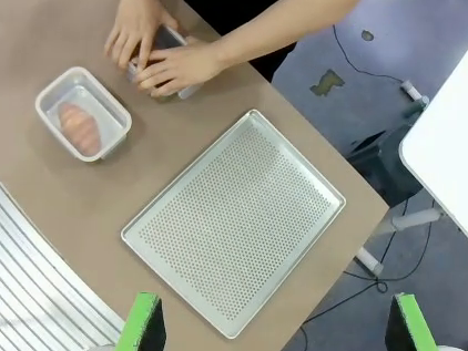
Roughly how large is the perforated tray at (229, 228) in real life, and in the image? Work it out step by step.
Real span ≈ 40.2 cm
Edges: (174, 288), (304, 158)
Span in pixels = √((304 − 174)² + (288 − 158)²) = 184 px
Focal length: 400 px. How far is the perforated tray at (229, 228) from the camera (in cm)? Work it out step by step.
Depth = focal length × real span ÷ span in pixels = 400 × 40.2 ÷ 184 = 87.4 cm
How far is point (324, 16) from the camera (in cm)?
71.1
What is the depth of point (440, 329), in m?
1.941
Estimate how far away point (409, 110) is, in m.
2.120
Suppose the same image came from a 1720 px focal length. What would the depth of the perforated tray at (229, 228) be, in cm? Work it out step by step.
Depth = focal length × real span ÷ span in pixels = 1720 × 40.2 ÷ 184 = 375.8 cm
